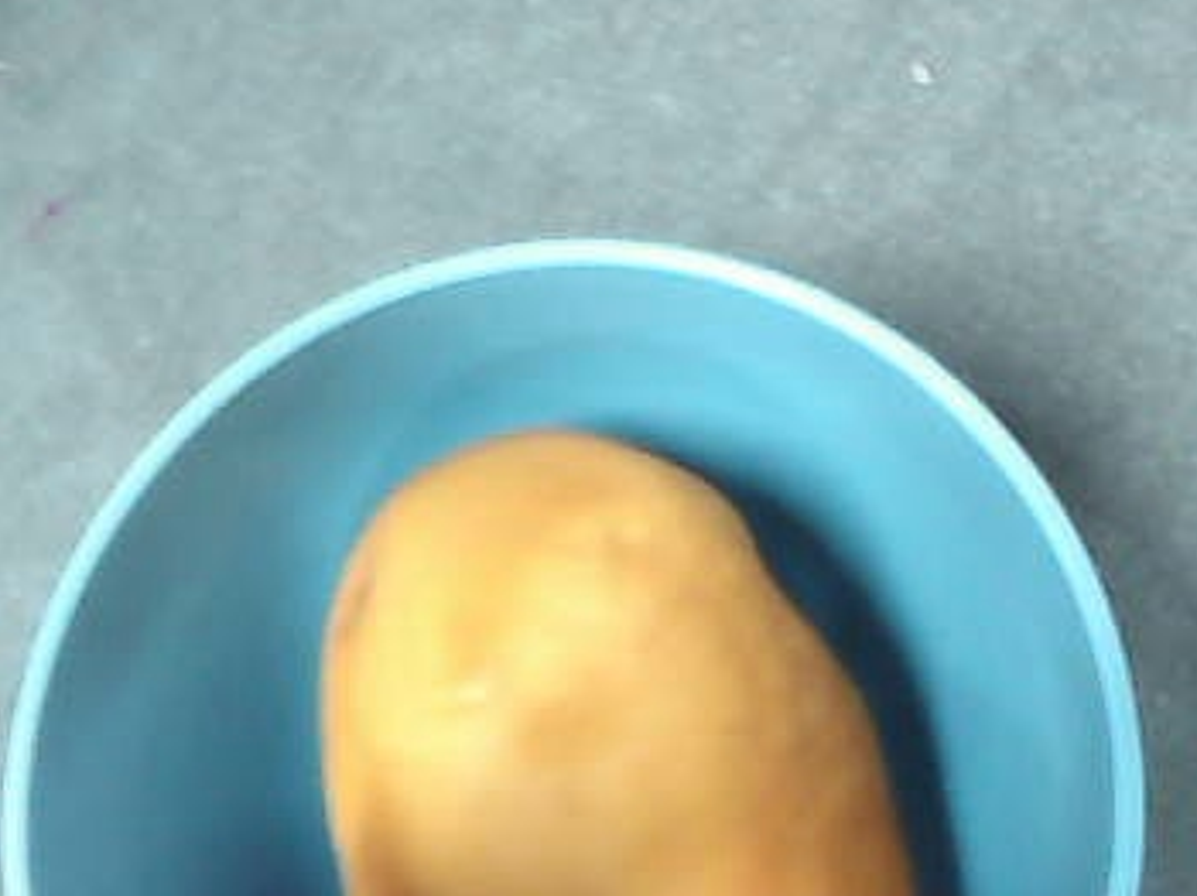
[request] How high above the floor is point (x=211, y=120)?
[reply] Its height is 0.0 centimeters.
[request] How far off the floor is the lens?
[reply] The camera is at 21.2 centimeters.
